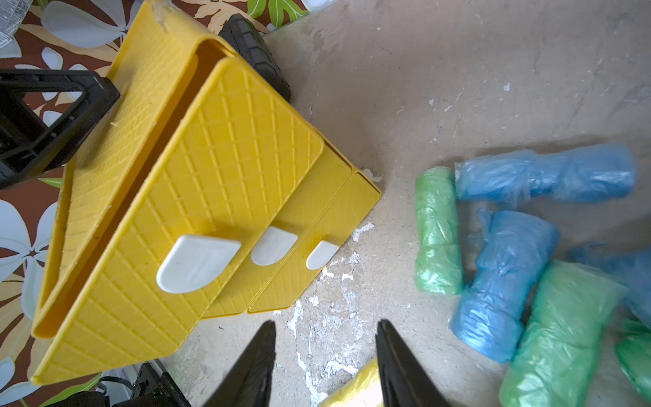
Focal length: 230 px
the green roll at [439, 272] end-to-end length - 0.105 meters
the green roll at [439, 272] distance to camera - 0.192 meters
